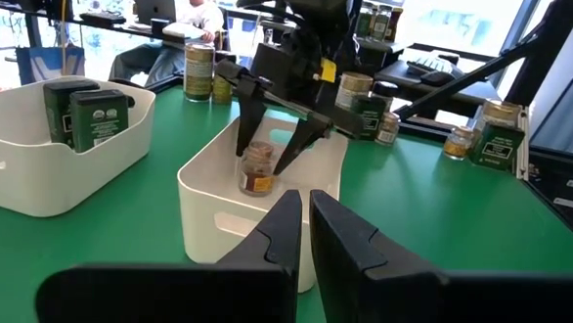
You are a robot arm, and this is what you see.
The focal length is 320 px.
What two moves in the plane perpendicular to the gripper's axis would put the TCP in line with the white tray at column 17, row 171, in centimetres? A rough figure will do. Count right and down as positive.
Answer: [-23, 6]
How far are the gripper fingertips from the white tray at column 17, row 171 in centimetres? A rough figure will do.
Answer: 28
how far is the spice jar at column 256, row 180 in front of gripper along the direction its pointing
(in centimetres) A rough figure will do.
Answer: 24
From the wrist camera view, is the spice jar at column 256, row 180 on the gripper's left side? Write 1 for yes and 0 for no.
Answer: 1
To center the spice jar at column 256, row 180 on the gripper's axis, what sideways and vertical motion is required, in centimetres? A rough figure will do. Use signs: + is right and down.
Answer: [-2, 11]
